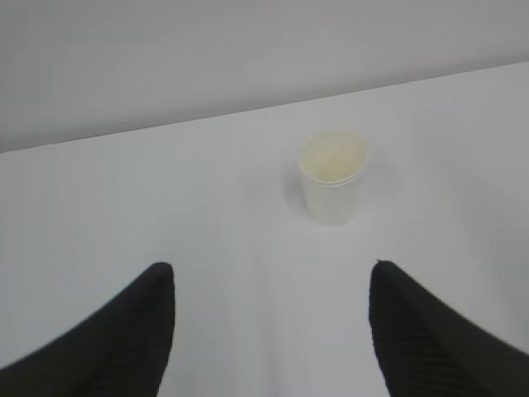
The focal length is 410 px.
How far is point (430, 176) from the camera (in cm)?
46.8
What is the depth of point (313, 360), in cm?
35.3
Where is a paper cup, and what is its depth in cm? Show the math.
Location: (331, 161)
Opposite edges: (332, 131), (332, 225)
Size in the image = 225 - 131 = 94 px
Real size: about 10.0 cm
Depth = focal length * real size / size in the image = 410 * 10.0 / 94 = 43.6 cm
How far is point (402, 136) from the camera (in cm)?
51.4
